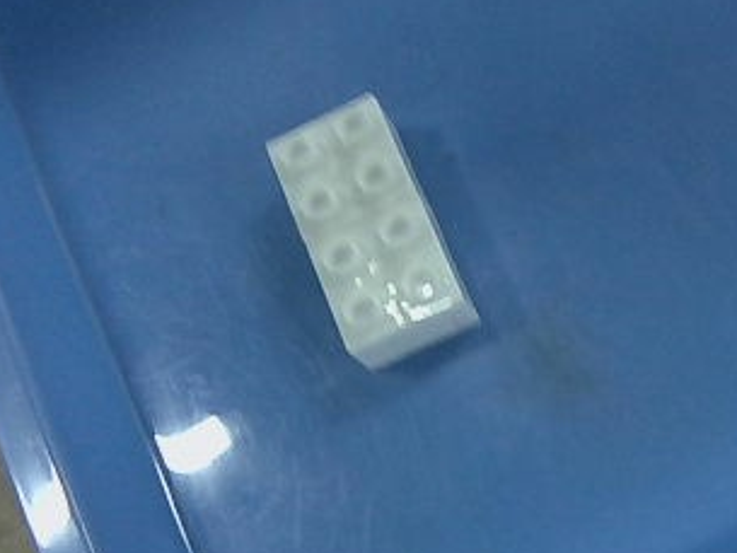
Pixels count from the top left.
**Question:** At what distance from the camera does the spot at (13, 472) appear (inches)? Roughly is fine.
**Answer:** 11 inches.

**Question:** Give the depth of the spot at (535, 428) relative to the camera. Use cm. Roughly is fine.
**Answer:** 28 centimeters.

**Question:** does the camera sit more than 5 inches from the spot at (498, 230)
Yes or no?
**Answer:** Yes.

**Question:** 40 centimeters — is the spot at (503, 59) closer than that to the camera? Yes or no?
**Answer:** Yes.

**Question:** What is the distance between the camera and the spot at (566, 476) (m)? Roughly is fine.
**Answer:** 0.27 meters.

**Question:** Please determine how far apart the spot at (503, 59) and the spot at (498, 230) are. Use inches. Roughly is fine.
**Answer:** 2 inches.

